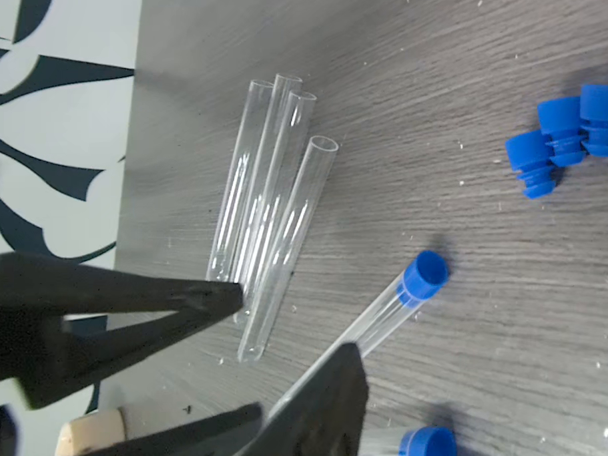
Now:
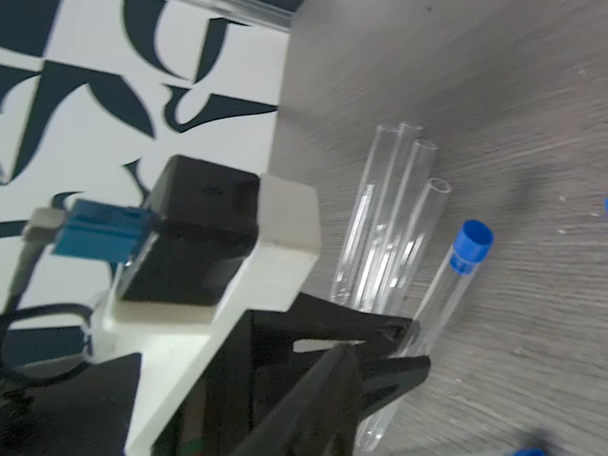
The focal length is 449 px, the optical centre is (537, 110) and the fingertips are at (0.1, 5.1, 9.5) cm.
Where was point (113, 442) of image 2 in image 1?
out of view
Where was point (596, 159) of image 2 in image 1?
[497, 99]
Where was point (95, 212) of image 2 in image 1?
out of view
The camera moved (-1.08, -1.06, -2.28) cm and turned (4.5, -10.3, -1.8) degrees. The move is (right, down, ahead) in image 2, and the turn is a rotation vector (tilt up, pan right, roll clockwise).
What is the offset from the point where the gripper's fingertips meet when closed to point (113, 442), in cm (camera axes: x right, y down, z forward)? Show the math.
In image 1: out of view, so can't triangulate
Depth by eye ~ 15.3 cm
Right of the camera ~ -14.5 cm
Down from the camera ~ 10.6 cm
From the fingertips = (right, down, depth) - fingertips = (-14.5, 10.6, 15.3) - (0.1, 5.1, 9.5) = (-14.6, 5.5, 5.8) cm
Would closing now pinch that exact spot? no
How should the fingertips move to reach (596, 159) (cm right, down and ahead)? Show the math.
In image 1: (497, 99)
Lens distortion: small, but non-square pixels can throw off triangulation
Depth by eye ~ 21.0 cm
Right of the camera ~ 2.8 cm
Down from the camera ~ 2.1 cm
From the fingertips = (right, down, depth) - fingertips = (2.8, 2.1, 21.0) - (0.1, 5.1, 9.5) = (2.7, -3.0, 11.5) cm
Would closing now pinch that exact spot? no
